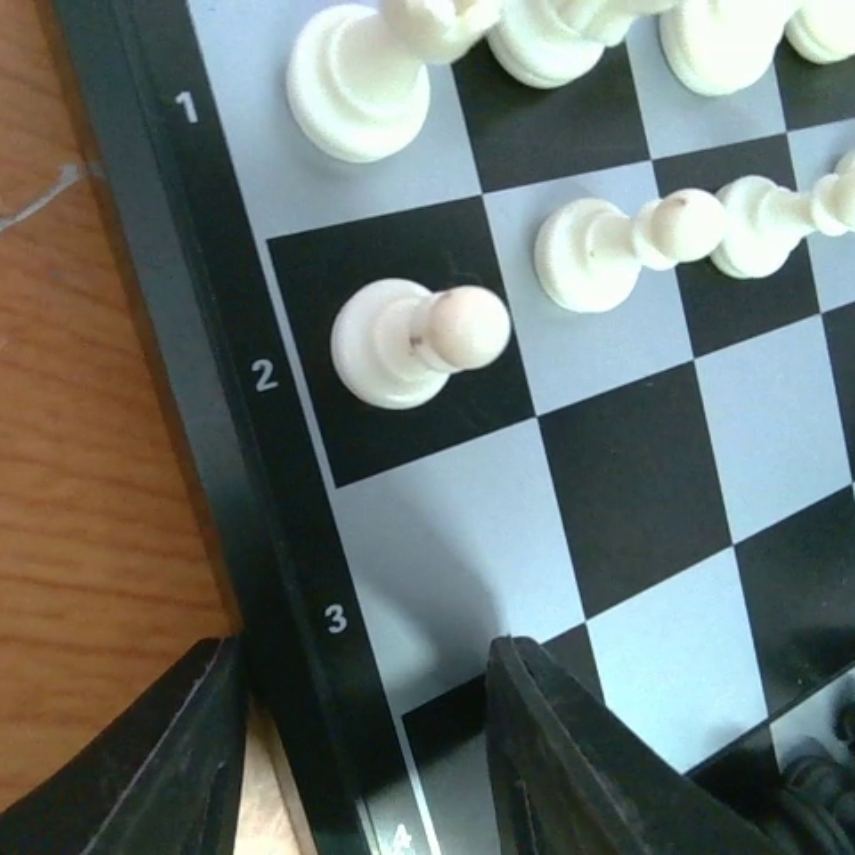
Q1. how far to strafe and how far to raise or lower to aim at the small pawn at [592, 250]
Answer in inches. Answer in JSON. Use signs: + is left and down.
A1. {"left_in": -1.3, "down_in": -2.0}

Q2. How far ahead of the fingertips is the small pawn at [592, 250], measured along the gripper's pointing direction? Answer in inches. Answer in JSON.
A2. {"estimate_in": 1.4}

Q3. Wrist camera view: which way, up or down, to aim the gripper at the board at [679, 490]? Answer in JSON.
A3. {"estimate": "up"}

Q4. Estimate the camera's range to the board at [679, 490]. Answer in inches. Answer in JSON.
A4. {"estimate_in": 4.7}

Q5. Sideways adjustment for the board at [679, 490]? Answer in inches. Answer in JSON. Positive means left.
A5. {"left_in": -2.1}

